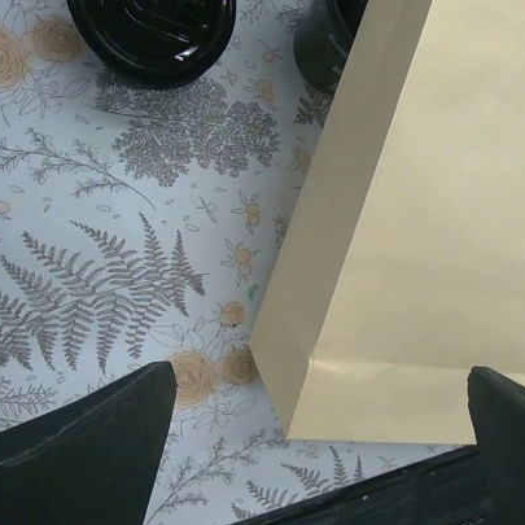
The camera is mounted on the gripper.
If the gripper slid straight sideways into the lid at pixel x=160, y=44, which side of the lid, as the camera sees it, would not take the hit, left or right?
a) right b) left

b

A person facing the same way as the camera: which side of the lid is the lidless black cup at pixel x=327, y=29 on for them, left or right?
a) right b) left

a

Moving the bag at pixel x=499, y=141 the greatest distance sideways to touch a side border, which border, right or left, would it touch?
a) right b) left

b

